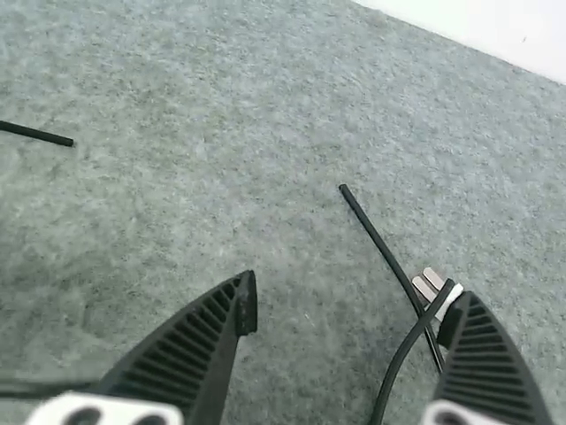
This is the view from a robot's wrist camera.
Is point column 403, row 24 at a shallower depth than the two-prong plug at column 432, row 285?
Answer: no
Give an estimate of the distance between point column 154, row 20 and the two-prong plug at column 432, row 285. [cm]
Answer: It's about 24.4 cm.
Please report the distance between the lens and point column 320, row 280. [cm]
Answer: The camera is 20.7 cm from point column 320, row 280.
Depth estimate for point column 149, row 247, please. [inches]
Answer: It's about 7.3 in away.
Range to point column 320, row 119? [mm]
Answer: Close to 269 mm.
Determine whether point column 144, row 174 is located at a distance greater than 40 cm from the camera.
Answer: no
